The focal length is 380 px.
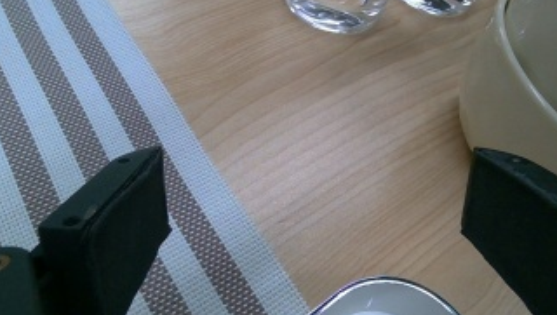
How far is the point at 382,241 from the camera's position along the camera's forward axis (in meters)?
0.16

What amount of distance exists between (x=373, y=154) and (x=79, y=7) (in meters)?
0.17

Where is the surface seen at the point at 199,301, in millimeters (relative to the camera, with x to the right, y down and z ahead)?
(-29, 52, 138)

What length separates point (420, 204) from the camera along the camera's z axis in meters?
0.17

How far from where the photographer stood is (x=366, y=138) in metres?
0.19

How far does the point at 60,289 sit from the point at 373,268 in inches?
4.72

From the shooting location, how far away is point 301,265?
5.94 inches

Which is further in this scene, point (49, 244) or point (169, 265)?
point (169, 265)

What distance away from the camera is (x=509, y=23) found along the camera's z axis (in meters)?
0.14

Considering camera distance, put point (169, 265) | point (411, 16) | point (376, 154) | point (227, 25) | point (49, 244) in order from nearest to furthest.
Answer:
point (49, 244) → point (169, 265) → point (376, 154) → point (227, 25) → point (411, 16)

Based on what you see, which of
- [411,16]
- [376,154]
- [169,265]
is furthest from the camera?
[411,16]

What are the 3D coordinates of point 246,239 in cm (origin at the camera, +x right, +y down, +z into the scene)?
(-1.3, 3.3, 15.2)

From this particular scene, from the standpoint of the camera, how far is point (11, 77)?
0.562 feet

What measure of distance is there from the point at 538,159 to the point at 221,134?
0.13m

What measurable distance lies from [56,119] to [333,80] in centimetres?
13.5

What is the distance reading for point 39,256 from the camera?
0.214 ft

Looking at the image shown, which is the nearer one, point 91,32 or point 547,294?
point 547,294

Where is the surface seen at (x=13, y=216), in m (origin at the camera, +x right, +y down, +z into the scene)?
(-0.100, 0.022, 0.142)

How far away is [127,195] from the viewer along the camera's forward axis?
0.08 meters

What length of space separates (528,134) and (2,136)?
0.681 feet

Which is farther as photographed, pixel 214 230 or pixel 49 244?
pixel 214 230

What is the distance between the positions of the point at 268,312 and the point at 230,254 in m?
0.03

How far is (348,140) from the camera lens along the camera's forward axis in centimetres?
18.4
